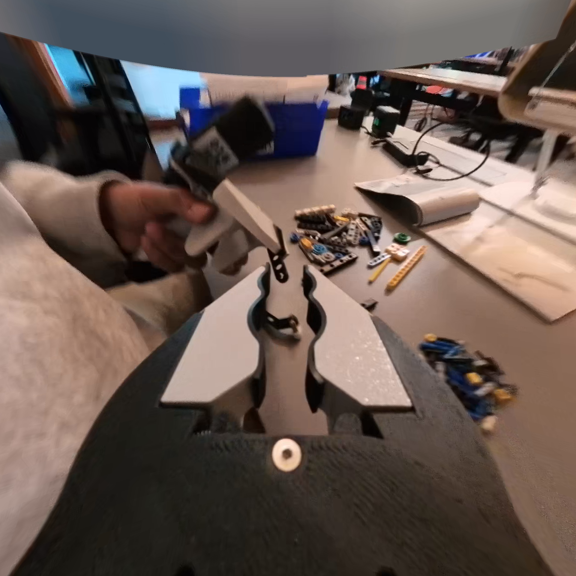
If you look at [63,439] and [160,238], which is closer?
[63,439]

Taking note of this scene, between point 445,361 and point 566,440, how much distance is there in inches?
3.46

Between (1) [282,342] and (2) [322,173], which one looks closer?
(1) [282,342]

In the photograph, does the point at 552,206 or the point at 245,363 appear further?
the point at 552,206

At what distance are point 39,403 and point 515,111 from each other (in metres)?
0.643

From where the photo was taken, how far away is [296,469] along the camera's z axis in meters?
0.048

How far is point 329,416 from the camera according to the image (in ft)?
0.249

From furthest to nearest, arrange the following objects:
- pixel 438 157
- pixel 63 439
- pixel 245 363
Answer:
pixel 438 157
pixel 63 439
pixel 245 363

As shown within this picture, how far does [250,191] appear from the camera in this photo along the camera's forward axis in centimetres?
43.6

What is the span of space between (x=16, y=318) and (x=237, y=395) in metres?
0.164

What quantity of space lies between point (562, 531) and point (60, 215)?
1.437 ft

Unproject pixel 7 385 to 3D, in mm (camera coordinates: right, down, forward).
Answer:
(-137, 48, 119)

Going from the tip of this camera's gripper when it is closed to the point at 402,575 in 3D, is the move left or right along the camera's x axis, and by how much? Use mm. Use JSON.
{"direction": "right", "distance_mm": 17}

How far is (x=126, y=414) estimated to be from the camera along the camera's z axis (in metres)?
0.060

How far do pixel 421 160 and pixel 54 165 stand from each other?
1.161 meters

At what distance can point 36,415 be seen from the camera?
11.9 cm

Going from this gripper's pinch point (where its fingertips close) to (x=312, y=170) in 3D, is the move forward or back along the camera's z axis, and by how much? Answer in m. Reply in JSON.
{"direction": "forward", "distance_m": 0.357}

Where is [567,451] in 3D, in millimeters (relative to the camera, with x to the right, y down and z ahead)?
(199, 116, 172)

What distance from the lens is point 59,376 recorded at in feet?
0.448

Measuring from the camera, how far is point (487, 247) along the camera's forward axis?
33.6 cm

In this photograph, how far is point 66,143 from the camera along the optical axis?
0.889 meters

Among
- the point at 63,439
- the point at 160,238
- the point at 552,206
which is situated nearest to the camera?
the point at 63,439

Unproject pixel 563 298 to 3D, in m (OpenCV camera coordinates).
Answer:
(0.310, 0.012, 0.272)

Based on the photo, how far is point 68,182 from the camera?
0.233 meters

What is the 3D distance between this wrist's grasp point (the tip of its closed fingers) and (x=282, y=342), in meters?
0.099

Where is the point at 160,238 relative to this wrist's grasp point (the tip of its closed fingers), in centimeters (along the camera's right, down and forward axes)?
(-11.0, -2.8, 5.7)

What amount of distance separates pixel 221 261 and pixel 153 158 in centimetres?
51.3
